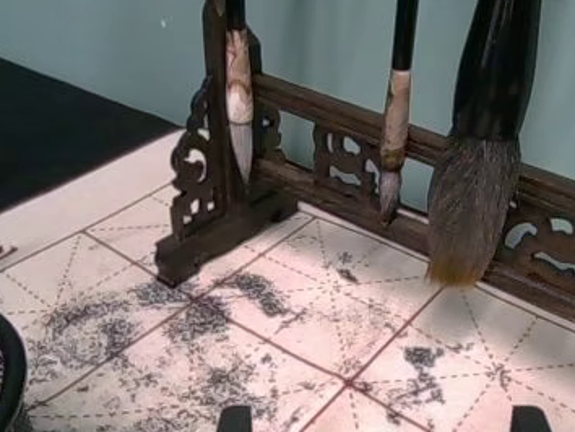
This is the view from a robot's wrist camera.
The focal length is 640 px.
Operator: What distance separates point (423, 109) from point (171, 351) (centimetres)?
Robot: 20.0 cm
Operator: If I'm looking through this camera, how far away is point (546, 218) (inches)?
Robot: 9.5 in
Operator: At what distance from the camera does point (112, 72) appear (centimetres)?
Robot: 56.0 cm
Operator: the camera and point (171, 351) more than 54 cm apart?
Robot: No
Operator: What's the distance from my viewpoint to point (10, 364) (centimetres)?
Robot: 17.7 cm
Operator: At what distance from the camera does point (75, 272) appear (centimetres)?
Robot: 36.6 cm
